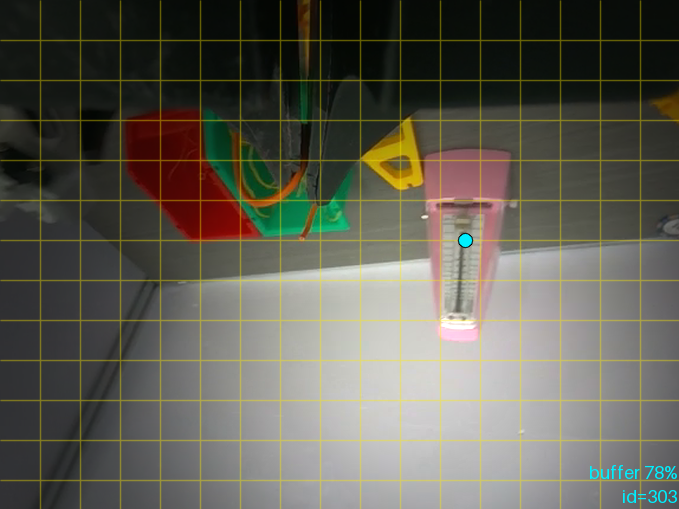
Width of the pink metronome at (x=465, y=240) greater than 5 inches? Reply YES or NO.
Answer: NO
